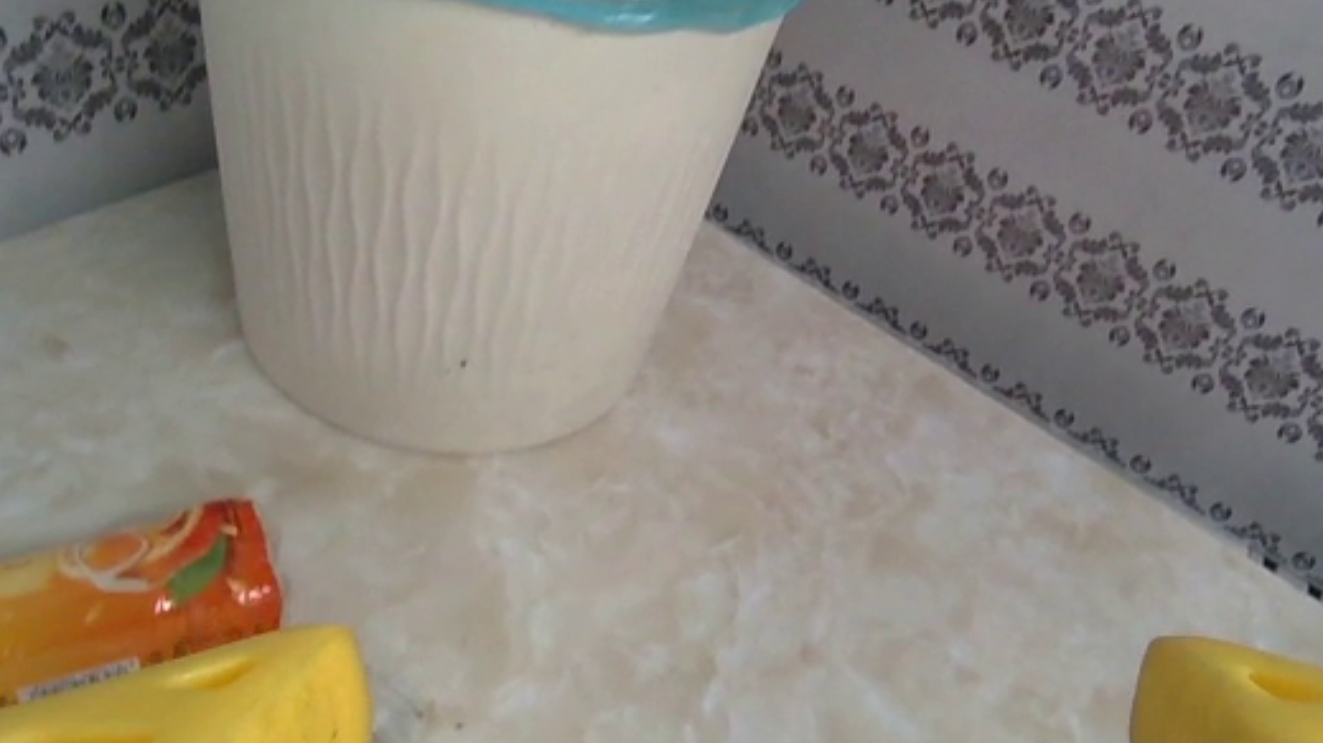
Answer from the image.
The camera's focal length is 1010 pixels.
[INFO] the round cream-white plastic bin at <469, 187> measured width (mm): 202
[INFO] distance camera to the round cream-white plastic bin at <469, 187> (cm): 37.0
